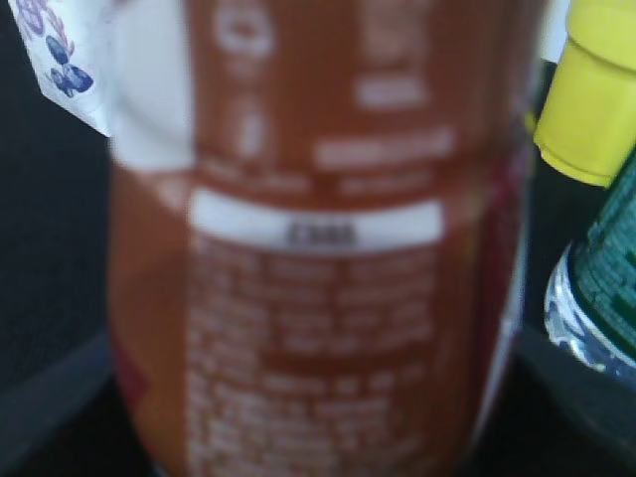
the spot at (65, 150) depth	19.9cm
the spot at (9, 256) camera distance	16.2cm
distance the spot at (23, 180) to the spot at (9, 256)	3.9cm
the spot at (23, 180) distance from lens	18.7cm
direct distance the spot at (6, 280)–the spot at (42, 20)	9.8cm
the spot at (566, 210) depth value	18.2cm
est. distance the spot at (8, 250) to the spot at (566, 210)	19.6cm
